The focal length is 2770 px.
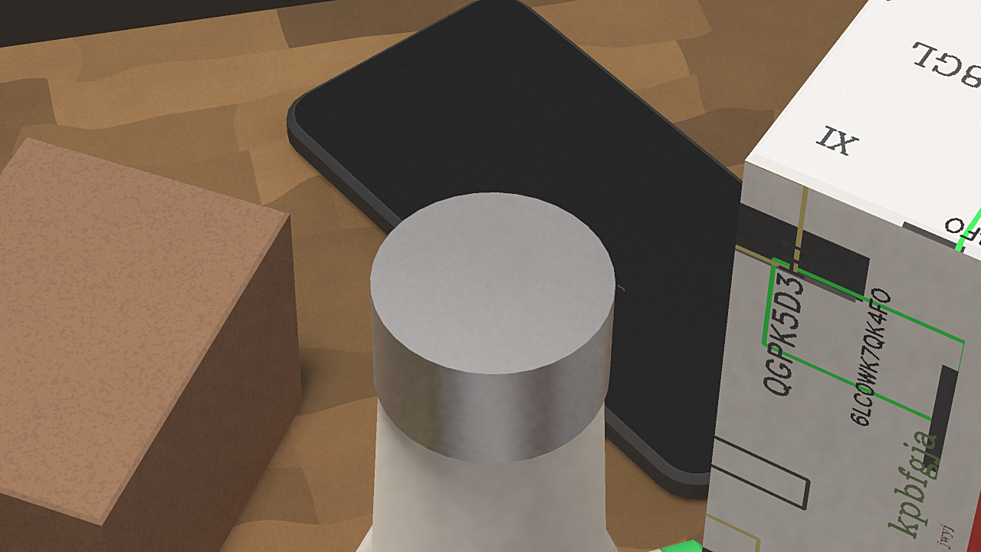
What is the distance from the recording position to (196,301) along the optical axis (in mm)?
560

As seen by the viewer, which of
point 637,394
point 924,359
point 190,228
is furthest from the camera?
point 637,394

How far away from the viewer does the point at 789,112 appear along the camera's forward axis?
0.30m

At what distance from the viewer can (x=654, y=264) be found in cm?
64.3

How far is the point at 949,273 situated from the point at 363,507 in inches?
13.07

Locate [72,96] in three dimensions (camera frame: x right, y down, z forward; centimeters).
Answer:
(-10.4, -4.5, 69.1)

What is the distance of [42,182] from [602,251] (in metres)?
0.26

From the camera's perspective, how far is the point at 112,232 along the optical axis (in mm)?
573

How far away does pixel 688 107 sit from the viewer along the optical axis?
69.0cm

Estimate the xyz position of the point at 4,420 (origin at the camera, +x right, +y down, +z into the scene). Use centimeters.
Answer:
(-9.5, 2.8, 53.9)

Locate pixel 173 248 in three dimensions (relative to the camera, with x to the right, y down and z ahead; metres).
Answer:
(-0.065, -0.006, 0.570)

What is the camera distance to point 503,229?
34.5 cm

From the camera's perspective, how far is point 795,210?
0.960 ft

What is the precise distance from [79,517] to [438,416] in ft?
0.66

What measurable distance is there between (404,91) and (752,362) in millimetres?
376

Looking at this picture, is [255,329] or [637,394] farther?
[637,394]

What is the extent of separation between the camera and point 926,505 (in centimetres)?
31.3

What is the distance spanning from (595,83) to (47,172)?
0.16 meters

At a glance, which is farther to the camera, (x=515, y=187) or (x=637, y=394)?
(x=515, y=187)

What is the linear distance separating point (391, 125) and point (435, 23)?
0.04m

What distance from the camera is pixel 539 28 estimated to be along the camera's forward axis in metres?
0.70

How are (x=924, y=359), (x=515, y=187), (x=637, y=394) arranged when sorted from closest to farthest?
(x=924, y=359)
(x=637, y=394)
(x=515, y=187)

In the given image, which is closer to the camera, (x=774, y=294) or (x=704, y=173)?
(x=774, y=294)
